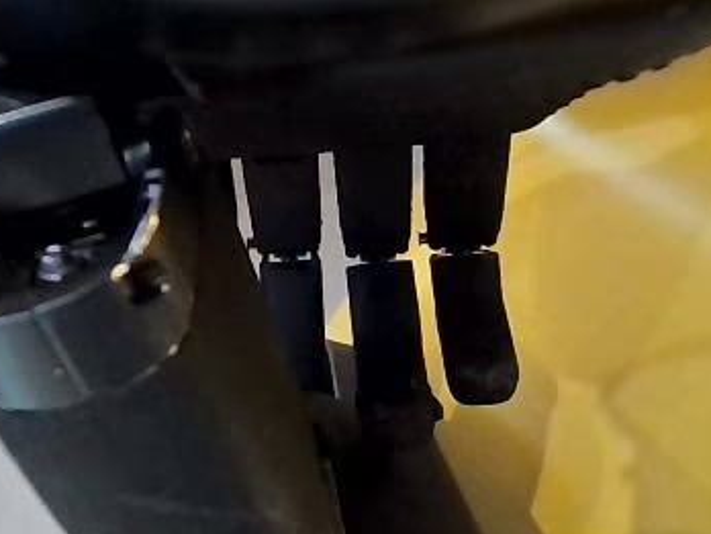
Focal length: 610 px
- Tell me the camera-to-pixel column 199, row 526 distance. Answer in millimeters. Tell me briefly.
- Approximately 64 mm.
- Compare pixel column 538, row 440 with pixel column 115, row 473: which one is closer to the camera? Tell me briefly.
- It's pixel column 115, row 473.
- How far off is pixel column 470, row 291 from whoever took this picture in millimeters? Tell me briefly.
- That's 130 mm.
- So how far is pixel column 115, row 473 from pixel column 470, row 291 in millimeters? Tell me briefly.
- Roughly 87 mm.
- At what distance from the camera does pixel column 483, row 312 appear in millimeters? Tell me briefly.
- Maybe 128 mm.
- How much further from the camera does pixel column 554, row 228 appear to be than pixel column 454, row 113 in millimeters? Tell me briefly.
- Just about 143 mm.
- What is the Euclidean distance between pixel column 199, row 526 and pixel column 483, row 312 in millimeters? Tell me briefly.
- Roughly 80 mm in a straight line.
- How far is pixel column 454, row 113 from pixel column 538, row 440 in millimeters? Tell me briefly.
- It's about 117 mm.
